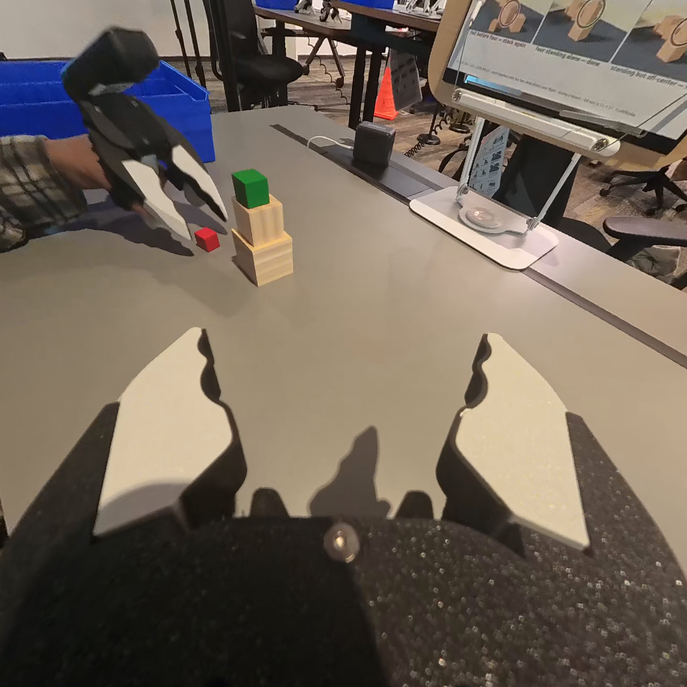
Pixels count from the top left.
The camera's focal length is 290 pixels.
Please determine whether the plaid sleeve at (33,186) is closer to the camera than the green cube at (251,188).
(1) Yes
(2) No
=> 2
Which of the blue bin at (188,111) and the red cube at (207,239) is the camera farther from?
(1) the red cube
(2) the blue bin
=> 2
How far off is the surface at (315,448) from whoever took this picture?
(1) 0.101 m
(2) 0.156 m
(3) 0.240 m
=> 3
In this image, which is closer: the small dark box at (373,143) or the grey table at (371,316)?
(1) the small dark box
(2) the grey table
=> 2
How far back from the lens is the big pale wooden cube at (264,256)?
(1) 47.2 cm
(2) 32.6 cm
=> 2
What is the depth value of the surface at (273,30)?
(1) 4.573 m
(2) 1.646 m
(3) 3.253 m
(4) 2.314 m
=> 4
